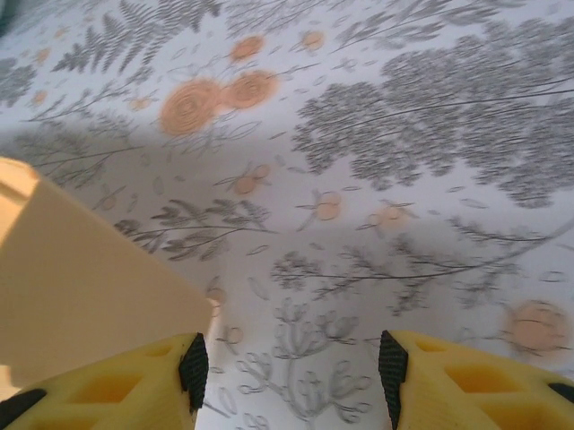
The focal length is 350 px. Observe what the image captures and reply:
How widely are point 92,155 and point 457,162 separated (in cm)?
22.3

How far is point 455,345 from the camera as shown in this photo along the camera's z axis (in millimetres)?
79

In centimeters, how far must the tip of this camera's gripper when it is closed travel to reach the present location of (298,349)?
5.5

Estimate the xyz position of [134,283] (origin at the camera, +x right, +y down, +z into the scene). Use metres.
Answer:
(-0.049, 0.022, 0.110)

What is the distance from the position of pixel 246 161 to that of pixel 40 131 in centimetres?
18.3

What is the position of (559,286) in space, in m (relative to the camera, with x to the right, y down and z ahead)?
(0.099, 0.026, 0.127)

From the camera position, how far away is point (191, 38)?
0.841 feet

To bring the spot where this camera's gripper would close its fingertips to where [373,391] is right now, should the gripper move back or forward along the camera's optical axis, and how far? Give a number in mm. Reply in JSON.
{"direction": "forward", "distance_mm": 37}

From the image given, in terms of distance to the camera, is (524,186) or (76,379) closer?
(76,379)

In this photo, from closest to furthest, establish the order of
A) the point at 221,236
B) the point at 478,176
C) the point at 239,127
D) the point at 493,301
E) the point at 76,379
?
the point at 76,379 < the point at 493,301 < the point at 478,176 < the point at 221,236 < the point at 239,127

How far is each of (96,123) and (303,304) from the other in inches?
7.95

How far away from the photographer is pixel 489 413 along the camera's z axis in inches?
2.26

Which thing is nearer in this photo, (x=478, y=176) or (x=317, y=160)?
(x=478, y=176)

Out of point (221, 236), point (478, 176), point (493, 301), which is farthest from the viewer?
point (221, 236)

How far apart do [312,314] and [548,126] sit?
132 mm

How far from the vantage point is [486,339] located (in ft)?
0.414

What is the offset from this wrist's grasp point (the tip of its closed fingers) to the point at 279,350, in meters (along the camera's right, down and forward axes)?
(-0.005, 0.021, 0.053)

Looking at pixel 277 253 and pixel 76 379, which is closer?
pixel 76 379

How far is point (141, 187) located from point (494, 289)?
0.619ft

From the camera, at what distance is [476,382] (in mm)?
72

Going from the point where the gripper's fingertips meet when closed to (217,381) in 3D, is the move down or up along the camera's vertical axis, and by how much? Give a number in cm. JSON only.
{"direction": "down", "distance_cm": 3.5}

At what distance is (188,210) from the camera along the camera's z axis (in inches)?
7.51

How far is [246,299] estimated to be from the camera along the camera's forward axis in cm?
16.0

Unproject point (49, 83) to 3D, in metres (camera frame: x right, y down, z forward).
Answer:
(-0.200, -0.109, 0.289)

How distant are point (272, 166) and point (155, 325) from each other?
9.9cm

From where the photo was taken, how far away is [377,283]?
0.146 m

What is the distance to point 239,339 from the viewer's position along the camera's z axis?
0.153 m
